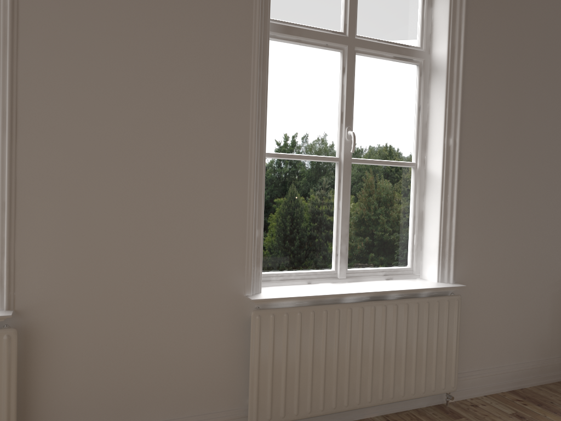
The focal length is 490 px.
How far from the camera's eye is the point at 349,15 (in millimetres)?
2562

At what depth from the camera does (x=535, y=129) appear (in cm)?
292

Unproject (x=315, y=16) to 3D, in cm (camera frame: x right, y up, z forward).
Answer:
(18, 101, 252)

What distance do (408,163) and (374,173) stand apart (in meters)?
0.23

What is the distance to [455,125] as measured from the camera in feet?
8.77

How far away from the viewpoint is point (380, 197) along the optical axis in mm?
2739

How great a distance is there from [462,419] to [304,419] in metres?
0.84

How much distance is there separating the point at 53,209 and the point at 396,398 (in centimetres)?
186

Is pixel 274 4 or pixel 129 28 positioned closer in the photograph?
pixel 129 28

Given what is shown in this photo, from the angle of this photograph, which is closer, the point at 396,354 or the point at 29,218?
the point at 29,218

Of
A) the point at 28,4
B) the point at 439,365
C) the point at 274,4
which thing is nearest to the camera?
the point at 28,4

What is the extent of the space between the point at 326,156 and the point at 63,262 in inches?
54.1

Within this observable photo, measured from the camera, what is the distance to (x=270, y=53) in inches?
95.6

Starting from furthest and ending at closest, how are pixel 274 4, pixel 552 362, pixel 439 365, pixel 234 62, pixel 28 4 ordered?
pixel 552 362 → pixel 439 365 → pixel 274 4 → pixel 234 62 → pixel 28 4

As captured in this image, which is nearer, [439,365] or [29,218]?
[29,218]

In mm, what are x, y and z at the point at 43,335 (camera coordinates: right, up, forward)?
(-917, -481, 1876)

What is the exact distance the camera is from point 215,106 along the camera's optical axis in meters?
2.11

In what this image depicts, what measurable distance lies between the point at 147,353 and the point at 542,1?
2.94 metres

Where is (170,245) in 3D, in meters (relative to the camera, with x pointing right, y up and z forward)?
(-0.47, -0.15, 2.06)

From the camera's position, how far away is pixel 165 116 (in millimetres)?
2026

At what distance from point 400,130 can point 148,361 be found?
1.80 meters

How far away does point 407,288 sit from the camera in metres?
2.51

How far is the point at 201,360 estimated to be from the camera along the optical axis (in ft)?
7.02
